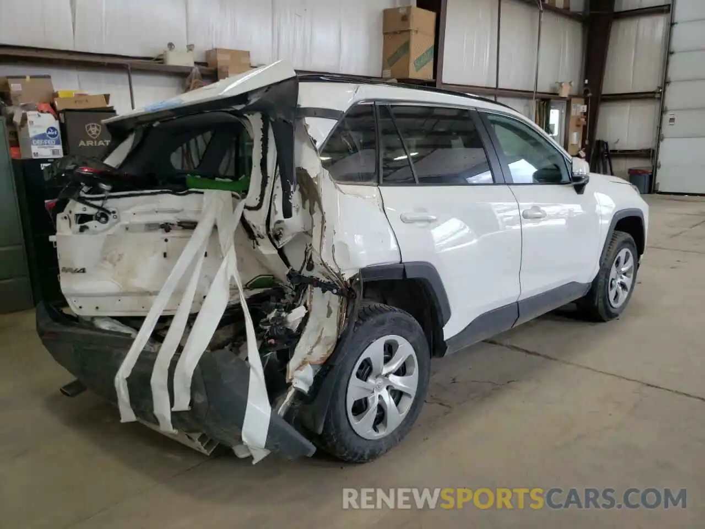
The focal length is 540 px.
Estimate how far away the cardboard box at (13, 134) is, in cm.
473.0
